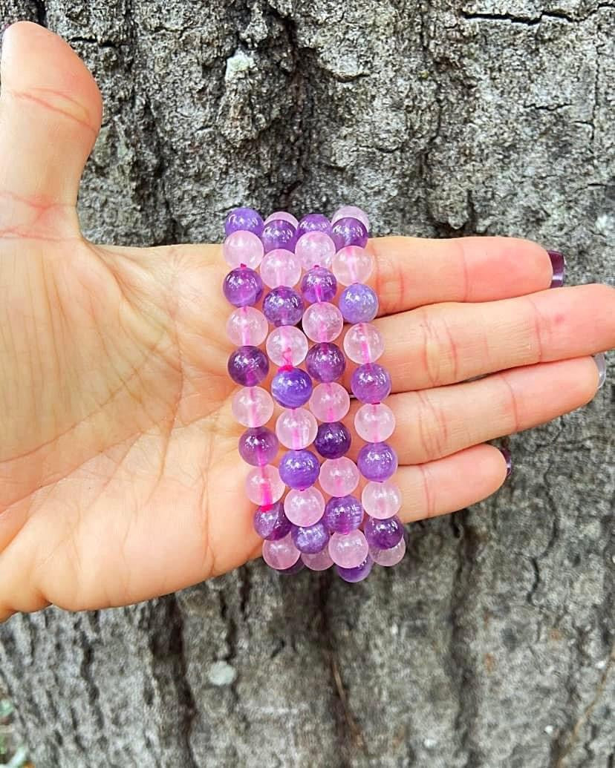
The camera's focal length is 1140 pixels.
The distance from the camera to the point at 142,368 is 9.3 inches.
The vector from the stacked bracelet near 312,391 to the point at 142,368 has a length of 1.4 inches.
From the lens, the stacked bracelet near 312,391 is about 9.4 inches away.
The point at 218,587 appears at a camera distance of 10.5 inches.
The point at 115,352 is at a depth of 9.2 inches.
